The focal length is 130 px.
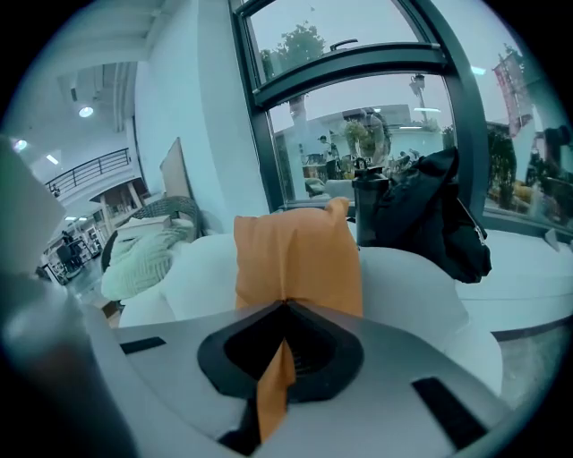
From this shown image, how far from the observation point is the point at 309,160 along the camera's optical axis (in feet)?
2.159

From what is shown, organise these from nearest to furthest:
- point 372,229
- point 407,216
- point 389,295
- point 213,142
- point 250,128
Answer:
1. point 389,295
2. point 407,216
3. point 372,229
4. point 213,142
5. point 250,128

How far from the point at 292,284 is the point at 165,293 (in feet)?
1.112

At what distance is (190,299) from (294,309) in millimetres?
276

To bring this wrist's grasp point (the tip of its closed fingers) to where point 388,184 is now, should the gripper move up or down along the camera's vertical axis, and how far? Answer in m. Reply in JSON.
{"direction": "up", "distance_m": 0.171}

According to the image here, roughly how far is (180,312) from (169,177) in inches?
42.46

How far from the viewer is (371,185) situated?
277 millimetres

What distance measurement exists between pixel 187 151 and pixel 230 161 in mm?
293

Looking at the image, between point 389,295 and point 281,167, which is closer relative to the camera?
point 389,295

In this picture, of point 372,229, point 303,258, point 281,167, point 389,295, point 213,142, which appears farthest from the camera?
point 281,167

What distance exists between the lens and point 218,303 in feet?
0.805

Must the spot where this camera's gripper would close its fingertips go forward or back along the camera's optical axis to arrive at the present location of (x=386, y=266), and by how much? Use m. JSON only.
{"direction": "forward", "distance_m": 0.094}

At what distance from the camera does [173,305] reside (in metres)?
0.238

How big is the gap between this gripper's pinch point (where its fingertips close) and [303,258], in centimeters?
4.0

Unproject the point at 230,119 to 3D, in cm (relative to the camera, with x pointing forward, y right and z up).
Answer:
(46.8, -24.4, 50.8)

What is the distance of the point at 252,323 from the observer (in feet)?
0.229

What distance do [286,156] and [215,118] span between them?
1.362 ft

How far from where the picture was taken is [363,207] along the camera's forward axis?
0.313 meters

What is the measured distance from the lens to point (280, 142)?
68.0 cm

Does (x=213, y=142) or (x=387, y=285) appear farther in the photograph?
(x=213, y=142)

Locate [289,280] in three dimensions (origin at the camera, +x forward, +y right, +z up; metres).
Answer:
(0.115, 0.004, -0.041)

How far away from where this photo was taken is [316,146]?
599mm

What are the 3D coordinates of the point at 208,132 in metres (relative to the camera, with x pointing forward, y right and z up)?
(0.408, -0.299, 0.391)

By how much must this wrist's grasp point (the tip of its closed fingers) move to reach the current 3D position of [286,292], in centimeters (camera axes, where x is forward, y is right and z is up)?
(0.6, 0.8, 0.2)

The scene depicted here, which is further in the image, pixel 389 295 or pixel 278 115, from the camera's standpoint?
pixel 278 115

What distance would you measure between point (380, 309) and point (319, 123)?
741 mm

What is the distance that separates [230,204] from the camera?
54.0cm
